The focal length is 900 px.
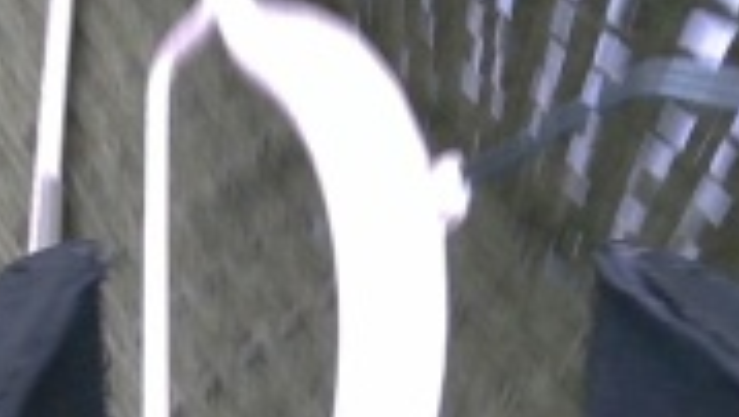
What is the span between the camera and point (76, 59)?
0.892ft

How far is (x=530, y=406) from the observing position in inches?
8.16

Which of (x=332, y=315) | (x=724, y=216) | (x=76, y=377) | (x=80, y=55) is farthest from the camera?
(x=80, y=55)

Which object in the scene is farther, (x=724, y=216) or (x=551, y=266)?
(x=551, y=266)

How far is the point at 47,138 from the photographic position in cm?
25.5

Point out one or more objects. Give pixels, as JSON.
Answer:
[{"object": "cream hanger", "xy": [365, 361]}]

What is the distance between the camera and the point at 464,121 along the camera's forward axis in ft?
0.74

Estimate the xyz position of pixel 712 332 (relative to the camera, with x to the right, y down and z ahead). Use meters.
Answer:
(0.030, 0.011, 0.082)

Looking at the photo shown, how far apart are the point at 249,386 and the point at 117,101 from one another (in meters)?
0.10

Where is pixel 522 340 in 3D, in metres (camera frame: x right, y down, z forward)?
(0.035, 0.031, 0.216)

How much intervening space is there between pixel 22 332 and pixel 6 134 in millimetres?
199

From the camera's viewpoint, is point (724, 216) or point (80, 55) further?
point (80, 55)

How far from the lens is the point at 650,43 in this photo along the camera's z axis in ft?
0.50

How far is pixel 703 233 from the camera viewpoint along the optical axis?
17.5 centimetres

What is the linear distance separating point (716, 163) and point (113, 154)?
0.16 metres

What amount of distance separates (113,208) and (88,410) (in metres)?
0.16

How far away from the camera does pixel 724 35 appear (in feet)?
0.46

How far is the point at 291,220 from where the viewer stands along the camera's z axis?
0.773ft
